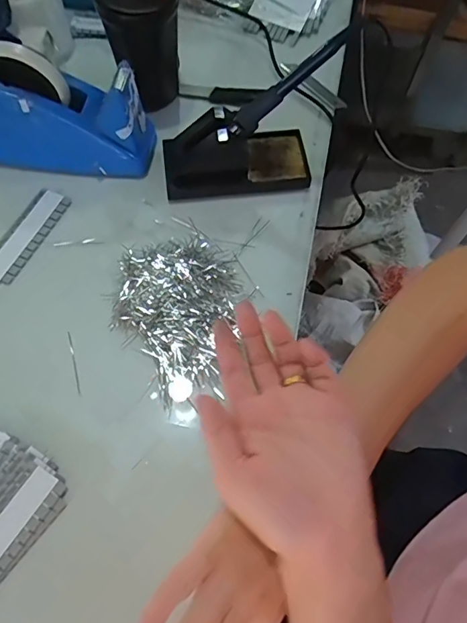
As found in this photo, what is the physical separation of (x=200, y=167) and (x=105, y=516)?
0.357 m

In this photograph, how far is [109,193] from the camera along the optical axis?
524 mm

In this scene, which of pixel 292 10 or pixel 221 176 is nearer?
pixel 221 176

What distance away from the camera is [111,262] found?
47.8 centimetres

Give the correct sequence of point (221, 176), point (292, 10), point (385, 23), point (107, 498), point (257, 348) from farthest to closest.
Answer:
point (385, 23) > point (292, 10) > point (221, 176) > point (107, 498) > point (257, 348)

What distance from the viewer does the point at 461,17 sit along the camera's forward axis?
1196 mm

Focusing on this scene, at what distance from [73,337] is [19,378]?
0.197 ft

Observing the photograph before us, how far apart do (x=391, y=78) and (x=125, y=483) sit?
130.5cm

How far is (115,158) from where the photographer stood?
0.513 meters

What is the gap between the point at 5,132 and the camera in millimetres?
492

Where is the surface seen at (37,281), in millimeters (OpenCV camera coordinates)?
(-198, -30, 472)

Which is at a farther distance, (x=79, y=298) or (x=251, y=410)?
(x=79, y=298)

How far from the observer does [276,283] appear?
480 millimetres

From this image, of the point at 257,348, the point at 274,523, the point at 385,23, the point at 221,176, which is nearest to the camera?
the point at 274,523

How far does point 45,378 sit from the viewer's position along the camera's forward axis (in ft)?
1.411

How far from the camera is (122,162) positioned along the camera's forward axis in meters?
0.517

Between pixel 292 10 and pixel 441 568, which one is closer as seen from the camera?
pixel 441 568

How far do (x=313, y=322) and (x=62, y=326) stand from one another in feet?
1.600

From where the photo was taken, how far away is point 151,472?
399 mm

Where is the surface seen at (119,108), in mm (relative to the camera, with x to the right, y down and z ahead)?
(-113, -203, 465)

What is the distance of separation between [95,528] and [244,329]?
20.9cm

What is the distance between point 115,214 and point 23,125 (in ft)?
0.414

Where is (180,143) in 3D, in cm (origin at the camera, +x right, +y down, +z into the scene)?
(-5.9, -18.5, 51.4)
